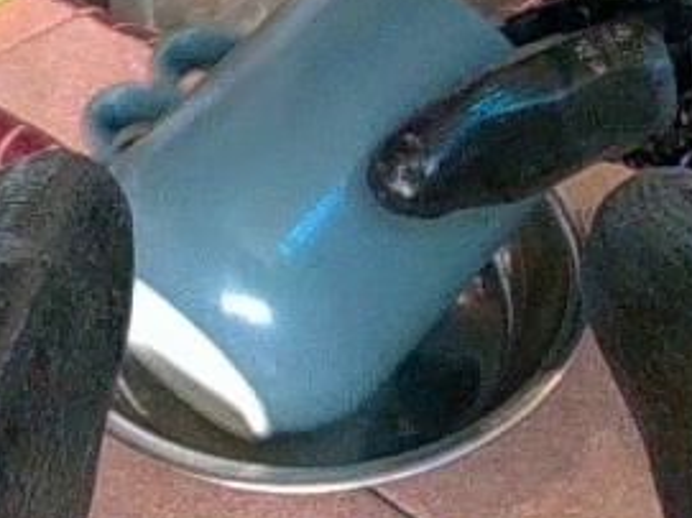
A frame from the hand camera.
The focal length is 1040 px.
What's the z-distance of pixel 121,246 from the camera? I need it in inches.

Around 4.0 inches.

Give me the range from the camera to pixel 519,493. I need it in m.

The depth is 0.253 meters.

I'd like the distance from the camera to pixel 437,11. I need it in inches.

The depth is 9.0 inches.

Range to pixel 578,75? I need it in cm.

21.4 centimeters, roughly.

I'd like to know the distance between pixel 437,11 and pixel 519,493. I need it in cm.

Best guess: 11.5 centimeters.

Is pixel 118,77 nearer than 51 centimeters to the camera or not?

Yes.

